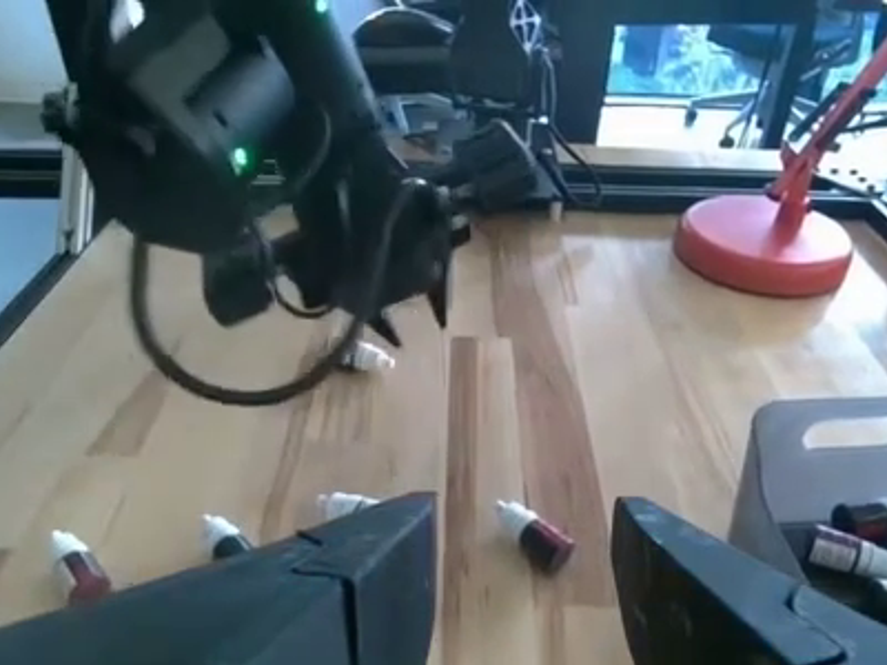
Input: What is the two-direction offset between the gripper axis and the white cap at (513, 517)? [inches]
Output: 1 inch to the right and 5 inches down
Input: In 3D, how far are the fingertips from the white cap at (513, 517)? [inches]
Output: 11 inches
